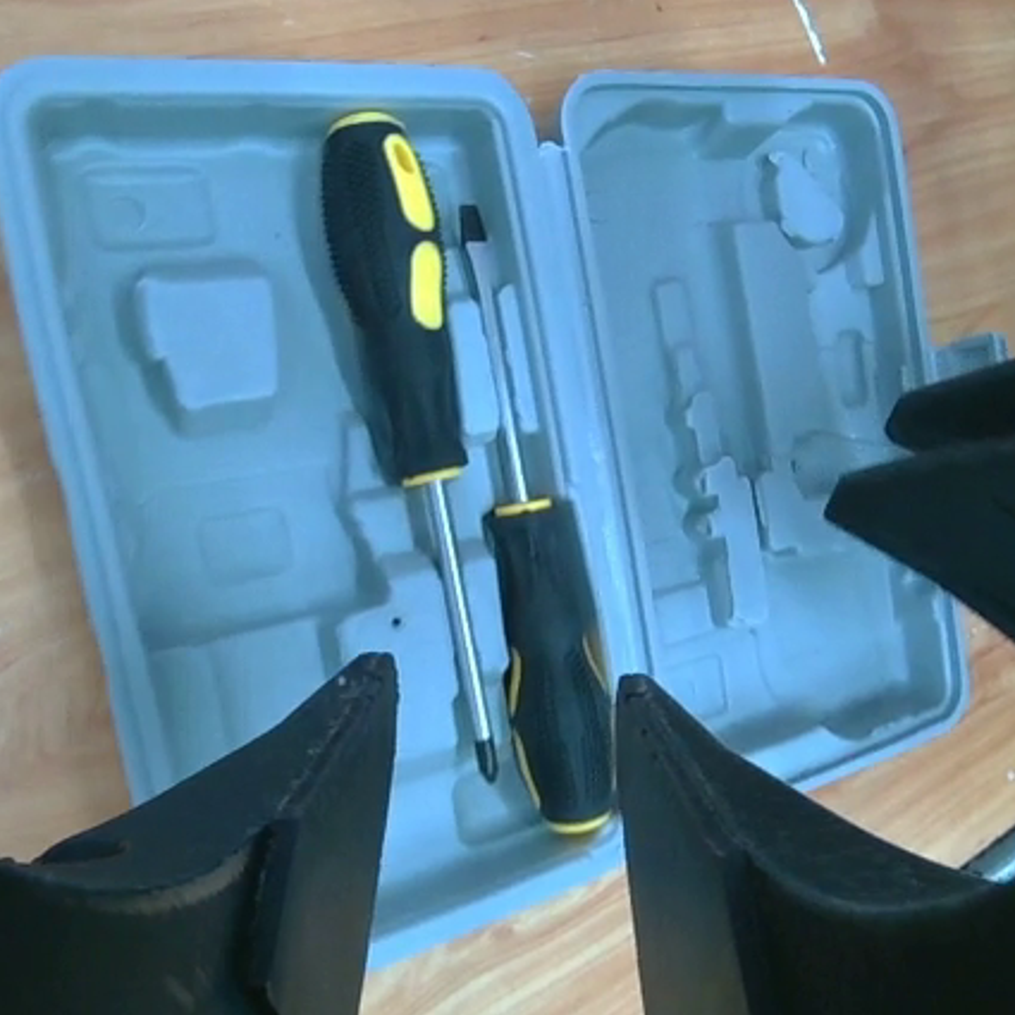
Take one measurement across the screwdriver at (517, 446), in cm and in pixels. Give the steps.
Actual size ≈ 15.5 cm
Opposite edges: (481, 215), (579, 834)
Size in the image = √((579 - 481)² + (834 - 215)²) = 627 px
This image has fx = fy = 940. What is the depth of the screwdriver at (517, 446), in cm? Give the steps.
Depth = focal length × actual size / size in the image = 940 × 15.5 / 627 = 23.2 cm
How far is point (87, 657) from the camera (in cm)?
20.6
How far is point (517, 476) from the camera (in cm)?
23.1
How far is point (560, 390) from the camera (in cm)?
23.2
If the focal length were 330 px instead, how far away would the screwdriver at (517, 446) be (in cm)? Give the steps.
Depth = focal length × actual size / size in the image = 330 × 15.5 / 627 = 8.2 cm
